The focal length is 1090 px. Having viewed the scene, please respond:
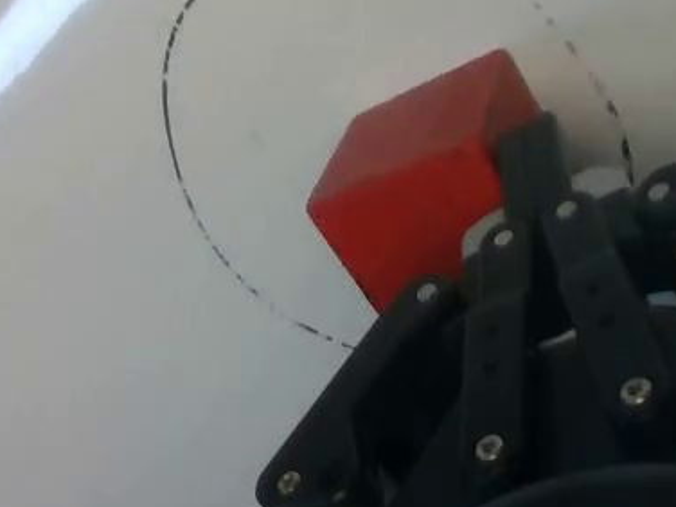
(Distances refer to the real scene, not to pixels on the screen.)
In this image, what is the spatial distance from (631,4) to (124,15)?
0.14 metres

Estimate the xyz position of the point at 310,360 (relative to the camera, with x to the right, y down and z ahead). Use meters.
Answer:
(-0.009, 0.036, 0.366)

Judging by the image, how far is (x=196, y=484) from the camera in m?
0.42

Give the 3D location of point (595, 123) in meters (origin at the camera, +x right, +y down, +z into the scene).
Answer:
(0.068, -0.035, 0.289)

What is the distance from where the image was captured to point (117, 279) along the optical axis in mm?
368

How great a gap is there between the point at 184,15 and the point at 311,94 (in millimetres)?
40

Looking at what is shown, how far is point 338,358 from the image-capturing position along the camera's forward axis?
36.2 cm

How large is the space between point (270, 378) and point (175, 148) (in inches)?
3.54

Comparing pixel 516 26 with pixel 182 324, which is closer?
pixel 516 26

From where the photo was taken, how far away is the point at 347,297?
1.134 feet

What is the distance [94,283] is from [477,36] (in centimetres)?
16.0

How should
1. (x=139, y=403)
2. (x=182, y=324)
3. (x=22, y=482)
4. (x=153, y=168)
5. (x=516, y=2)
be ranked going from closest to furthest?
(x=516, y=2) < (x=153, y=168) < (x=182, y=324) < (x=139, y=403) < (x=22, y=482)

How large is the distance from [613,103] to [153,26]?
12.7cm

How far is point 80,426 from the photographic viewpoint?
0.42 meters

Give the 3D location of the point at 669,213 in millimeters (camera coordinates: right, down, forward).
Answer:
(55, -7, 181)

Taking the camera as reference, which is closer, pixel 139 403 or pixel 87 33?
pixel 87 33

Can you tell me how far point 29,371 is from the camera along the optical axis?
1.336ft

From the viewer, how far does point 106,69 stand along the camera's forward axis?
12.69 inches

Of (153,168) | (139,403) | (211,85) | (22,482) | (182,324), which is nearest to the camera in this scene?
(211,85)

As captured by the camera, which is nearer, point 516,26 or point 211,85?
point 516,26

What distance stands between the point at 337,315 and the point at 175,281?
0.06 meters

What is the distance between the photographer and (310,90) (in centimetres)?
30.7

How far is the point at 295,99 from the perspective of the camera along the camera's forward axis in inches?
12.20
